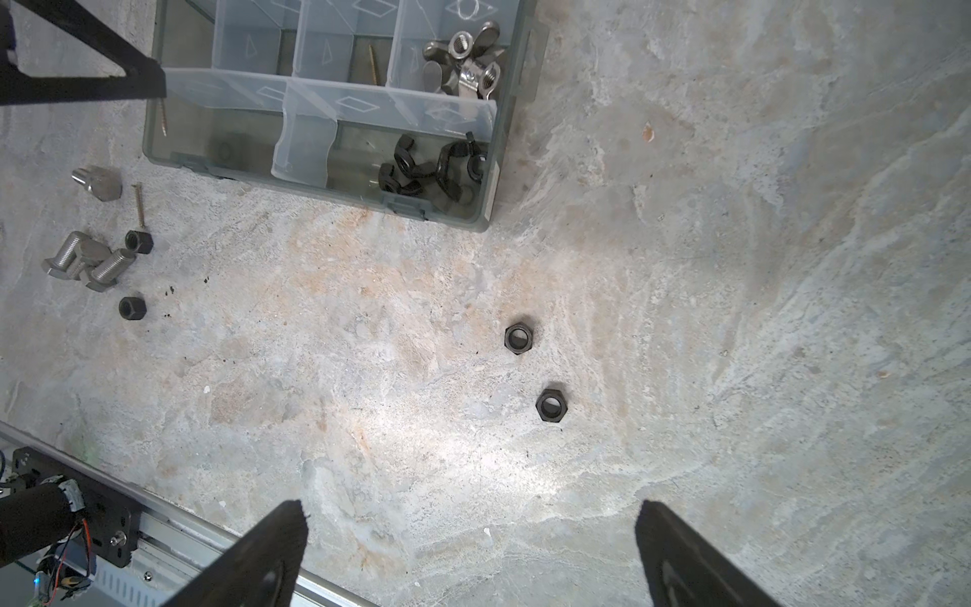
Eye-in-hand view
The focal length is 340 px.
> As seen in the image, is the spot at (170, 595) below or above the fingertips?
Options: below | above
below
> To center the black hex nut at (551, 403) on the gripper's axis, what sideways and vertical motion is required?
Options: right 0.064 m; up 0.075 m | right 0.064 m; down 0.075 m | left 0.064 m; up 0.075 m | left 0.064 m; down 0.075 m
right 0.064 m; down 0.075 m
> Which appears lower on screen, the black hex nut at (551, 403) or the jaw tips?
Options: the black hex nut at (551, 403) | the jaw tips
the jaw tips
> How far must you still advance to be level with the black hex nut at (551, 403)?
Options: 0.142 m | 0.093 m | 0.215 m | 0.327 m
0.142 m
